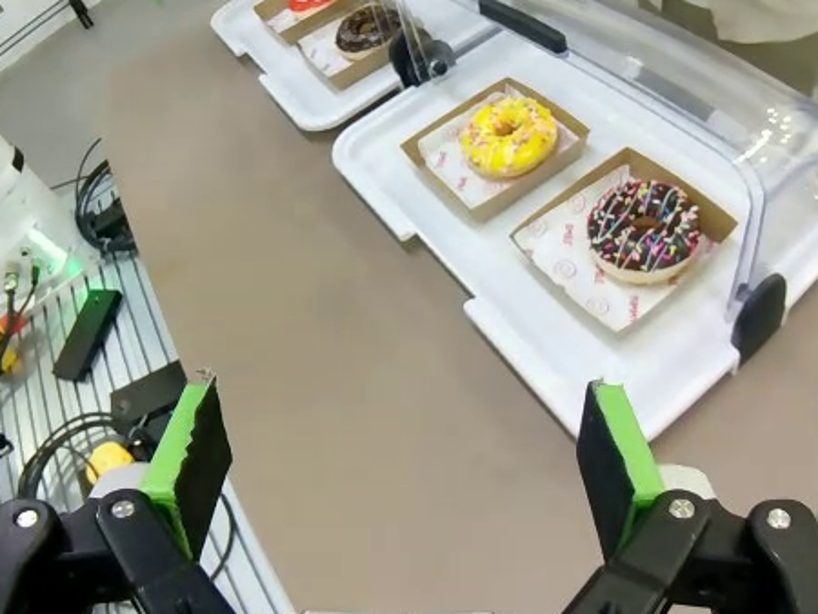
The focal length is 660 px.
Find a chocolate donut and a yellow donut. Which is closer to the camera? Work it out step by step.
Chocolate donut: pixel (360, 31), depth ~ 84.2 cm
Yellow donut: pixel (509, 135), depth ~ 61.9 cm
Comparison: 61.9 < 84.2
Closer to the camera: yellow donut
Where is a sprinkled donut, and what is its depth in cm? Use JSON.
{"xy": [644, 222], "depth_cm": 49.5}
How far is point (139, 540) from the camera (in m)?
0.09
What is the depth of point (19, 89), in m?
3.46
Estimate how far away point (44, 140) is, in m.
2.84
